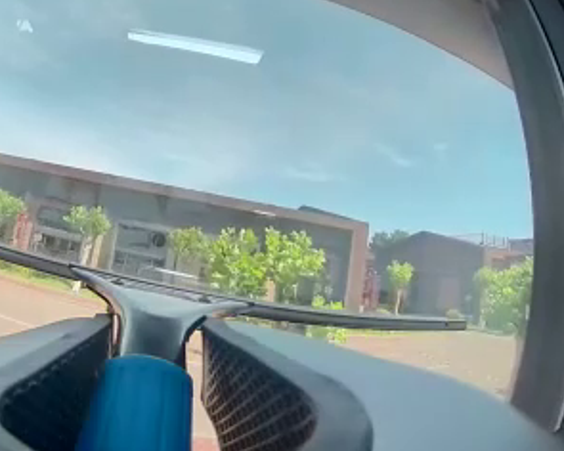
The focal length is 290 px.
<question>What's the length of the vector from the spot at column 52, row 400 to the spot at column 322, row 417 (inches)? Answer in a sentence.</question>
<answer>I'd say 2.6 inches.</answer>
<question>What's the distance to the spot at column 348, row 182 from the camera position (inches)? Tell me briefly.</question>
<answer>Looks like 15.4 inches.</answer>
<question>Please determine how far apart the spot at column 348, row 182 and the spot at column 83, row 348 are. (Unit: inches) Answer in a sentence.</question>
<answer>I get 14.2 inches.</answer>
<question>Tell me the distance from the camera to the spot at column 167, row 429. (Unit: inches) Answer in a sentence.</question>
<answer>That's 2.9 inches.</answer>
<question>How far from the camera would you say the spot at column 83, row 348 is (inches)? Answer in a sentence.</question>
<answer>I'd estimate 2.8 inches.</answer>
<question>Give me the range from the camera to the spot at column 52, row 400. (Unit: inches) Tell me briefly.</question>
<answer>2.2 inches, roughly.</answer>
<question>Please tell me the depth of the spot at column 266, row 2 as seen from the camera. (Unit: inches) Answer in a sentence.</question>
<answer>It's about 13.5 inches away.</answer>
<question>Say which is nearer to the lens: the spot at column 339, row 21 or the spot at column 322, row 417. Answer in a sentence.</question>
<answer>That would be the spot at column 322, row 417.</answer>
